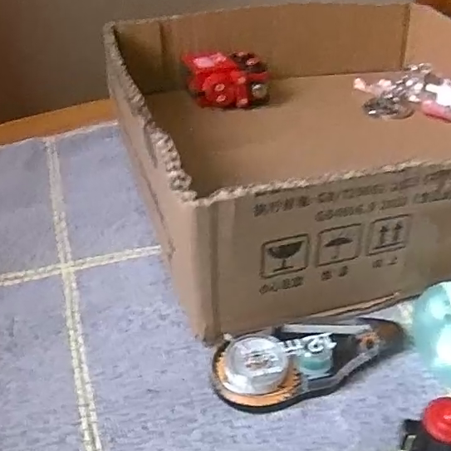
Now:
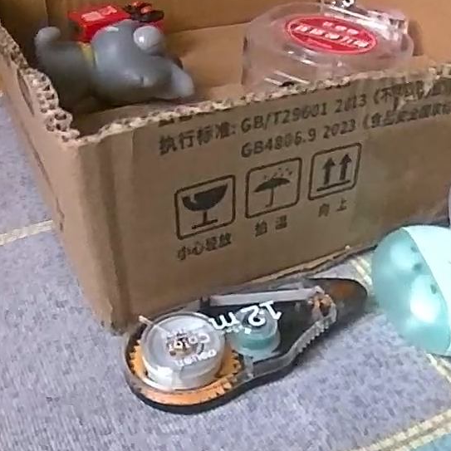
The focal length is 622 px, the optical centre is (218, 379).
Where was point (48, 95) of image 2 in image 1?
[171, 156]
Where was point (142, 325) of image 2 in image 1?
[227, 341]
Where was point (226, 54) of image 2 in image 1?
[317, 106]
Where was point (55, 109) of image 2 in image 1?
[177, 170]
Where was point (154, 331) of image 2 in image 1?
[236, 347]
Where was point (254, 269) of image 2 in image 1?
[319, 305]
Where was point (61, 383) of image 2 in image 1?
[159, 380]
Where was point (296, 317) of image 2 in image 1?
[346, 348]
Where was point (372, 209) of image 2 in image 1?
[420, 265]
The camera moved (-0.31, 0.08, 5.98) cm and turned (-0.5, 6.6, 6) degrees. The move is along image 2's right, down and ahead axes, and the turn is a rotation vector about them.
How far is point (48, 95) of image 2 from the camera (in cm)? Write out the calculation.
Match in image 1: (171, 156)
Lens distortion: too large to triangulate
Depth ≈ 16.8 cm
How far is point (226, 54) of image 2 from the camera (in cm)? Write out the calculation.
Match in image 1: (317, 106)
Lens distortion: too large to triangulate
Depth ≈ 34.1 cm
